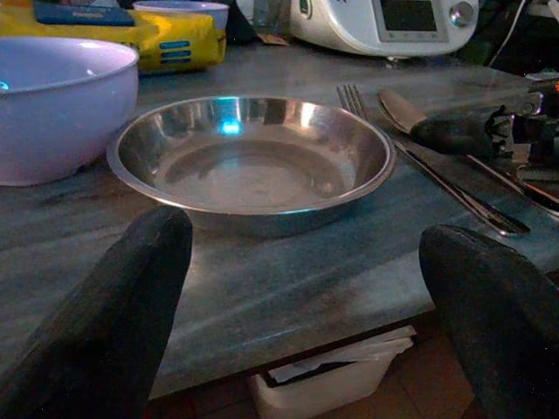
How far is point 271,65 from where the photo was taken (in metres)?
0.462

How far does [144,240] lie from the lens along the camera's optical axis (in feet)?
0.252

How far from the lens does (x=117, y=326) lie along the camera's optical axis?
6.0cm

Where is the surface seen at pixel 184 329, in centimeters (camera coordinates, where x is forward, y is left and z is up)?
(13.1, 3.7, -4.5)

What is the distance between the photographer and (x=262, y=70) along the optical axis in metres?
0.443

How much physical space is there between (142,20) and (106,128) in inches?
10.07

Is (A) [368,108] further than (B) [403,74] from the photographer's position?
No

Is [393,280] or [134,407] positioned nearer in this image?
[134,407]

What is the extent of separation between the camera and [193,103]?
0.239 m

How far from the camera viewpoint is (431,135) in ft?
0.831

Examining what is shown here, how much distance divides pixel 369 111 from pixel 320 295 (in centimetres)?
22.5

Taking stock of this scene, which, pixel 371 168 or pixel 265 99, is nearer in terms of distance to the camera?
pixel 371 168

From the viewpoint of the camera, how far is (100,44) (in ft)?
0.794

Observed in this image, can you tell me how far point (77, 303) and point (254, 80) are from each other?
376 mm

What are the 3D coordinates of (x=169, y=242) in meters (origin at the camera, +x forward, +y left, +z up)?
(0.084, 0.027, -0.008)

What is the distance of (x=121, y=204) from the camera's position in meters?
0.190

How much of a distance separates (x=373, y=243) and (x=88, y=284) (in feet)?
0.443

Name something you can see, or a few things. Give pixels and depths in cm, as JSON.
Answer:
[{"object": "steel bowl", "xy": [254, 162], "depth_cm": 23.5}]
